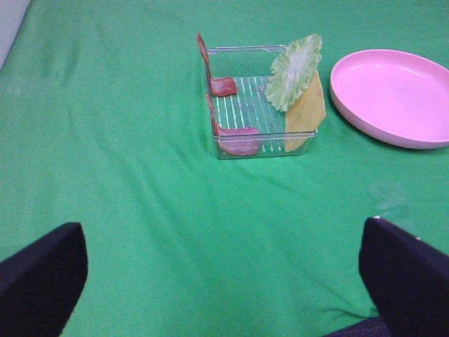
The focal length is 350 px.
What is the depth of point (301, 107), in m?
0.47
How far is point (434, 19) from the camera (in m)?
0.71
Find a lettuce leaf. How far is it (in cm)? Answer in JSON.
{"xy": [295, 69], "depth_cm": 50.3}
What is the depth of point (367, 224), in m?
0.12
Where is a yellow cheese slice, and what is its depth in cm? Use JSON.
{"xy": [310, 111], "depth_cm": 44.8}
